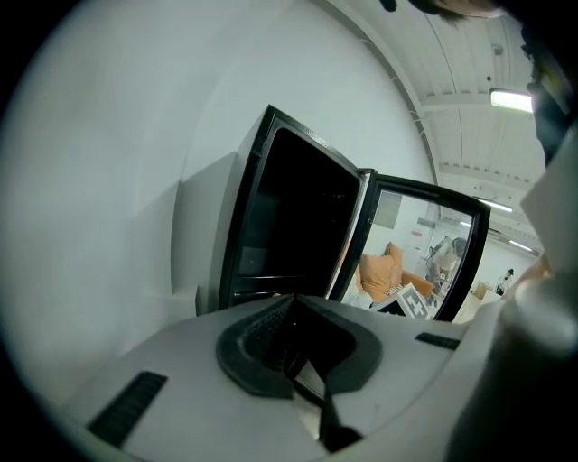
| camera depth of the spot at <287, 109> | 54.5 centimeters |
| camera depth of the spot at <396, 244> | 164.7 centimeters |
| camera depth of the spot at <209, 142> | 43.6 centimeters |
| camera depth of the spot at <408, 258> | 174.3 centimeters |
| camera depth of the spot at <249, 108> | 46.5 centimeters |
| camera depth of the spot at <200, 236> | 51.9 centimeters |
